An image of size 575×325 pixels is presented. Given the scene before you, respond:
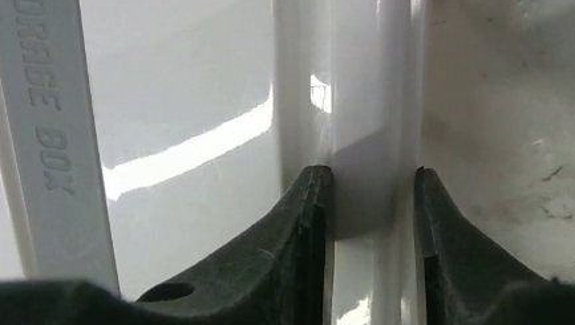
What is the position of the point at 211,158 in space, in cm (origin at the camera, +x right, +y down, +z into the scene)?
(-1.9, -0.1, 15.9)

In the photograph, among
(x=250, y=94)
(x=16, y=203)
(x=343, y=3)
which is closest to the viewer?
(x=343, y=3)

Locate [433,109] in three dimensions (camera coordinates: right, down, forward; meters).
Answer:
(0.046, -0.017, 0.178)

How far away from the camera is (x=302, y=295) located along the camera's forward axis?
0.099 meters

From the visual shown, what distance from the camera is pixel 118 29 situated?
0.153 meters

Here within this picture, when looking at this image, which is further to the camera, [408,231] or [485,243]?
[408,231]

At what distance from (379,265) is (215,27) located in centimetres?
7.2

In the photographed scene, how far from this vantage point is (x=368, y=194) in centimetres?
14.2

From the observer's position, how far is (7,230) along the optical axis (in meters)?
0.207

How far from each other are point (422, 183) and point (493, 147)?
0.190ft

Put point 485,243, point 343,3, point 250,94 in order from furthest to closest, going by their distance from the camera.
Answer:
point 250,94
point 343,3
point 485,243

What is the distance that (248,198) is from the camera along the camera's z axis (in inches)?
6.32

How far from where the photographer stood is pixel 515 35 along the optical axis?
14.8 centimetres

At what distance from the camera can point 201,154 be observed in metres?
0.159

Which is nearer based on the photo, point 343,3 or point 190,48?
point 343,3

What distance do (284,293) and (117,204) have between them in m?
0.104

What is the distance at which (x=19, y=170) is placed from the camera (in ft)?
0.625

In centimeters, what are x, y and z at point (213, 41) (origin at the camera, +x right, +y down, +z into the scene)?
(-1.8, -3.0, 14.4)

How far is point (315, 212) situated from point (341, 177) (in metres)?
0.028

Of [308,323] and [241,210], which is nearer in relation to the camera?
[308,323]

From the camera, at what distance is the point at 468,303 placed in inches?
2.48

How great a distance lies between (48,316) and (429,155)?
0.162 m

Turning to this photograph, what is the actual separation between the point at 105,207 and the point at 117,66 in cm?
4.5
